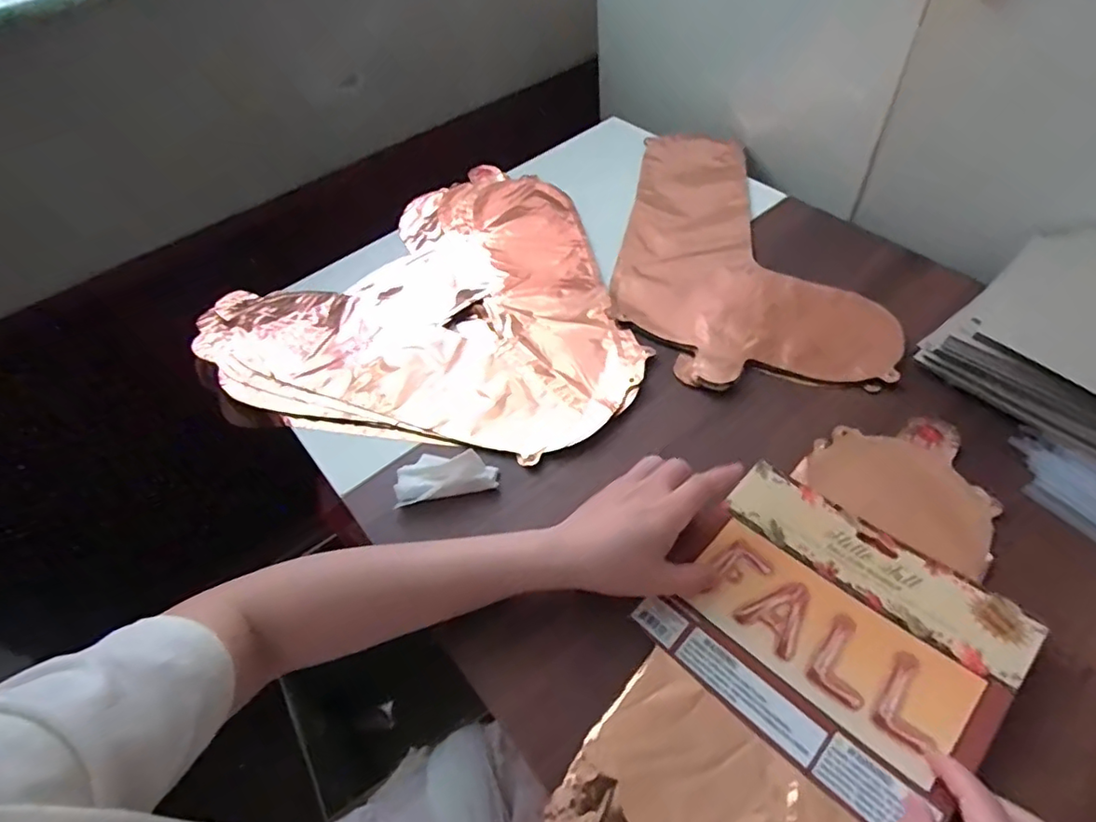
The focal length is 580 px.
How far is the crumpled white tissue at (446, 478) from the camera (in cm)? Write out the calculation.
Edges: (394, 490), (498, 469)
Real size: about 8.4 cm
Size in pixels = sqrt((498 - 394)^2 + (490 - 469)^2) = 106 px
Depth = focal length * real size / size in pixels = 580 * 8.4 / 106 = 46.0 cm
